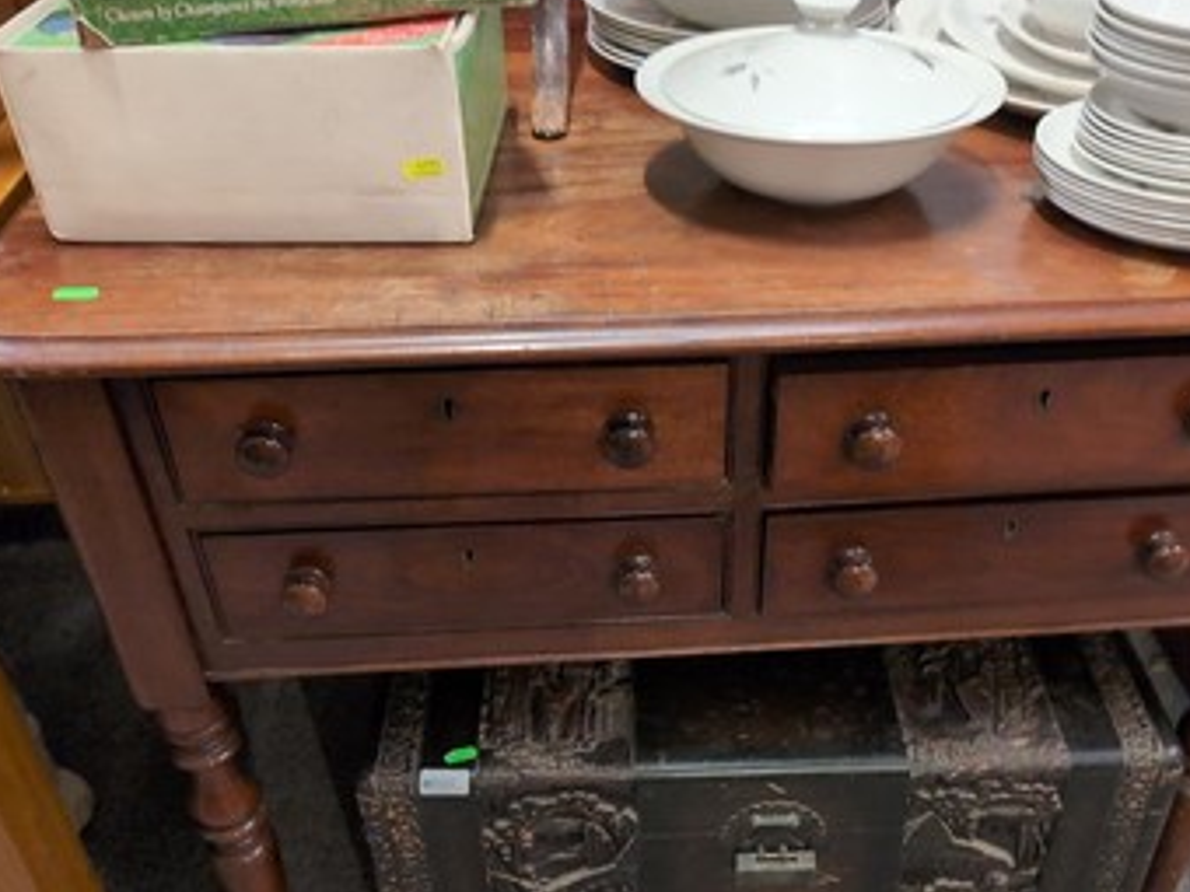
[request] what is distance between the cardboard box at (257, 131) and the white ceramic bowl at (817, 103)
[reply] 37.0 cm
[request] Depth of the cardboard box at (257, 131) from the viewer?
[reply] 113.0 cm
[request] Give me the range from the camera to the white ceramic bowl at (817, 103).
[reply] 118.4 cm
[request] Is it the case that the point at (29, 264) lies farther from the camera than the point at (946, 816)? (yes/no)
[reply] No
[request] how far is it the wooden desk top at (670, 271) to the point at (334, 557)
[reply] 30.7 cm
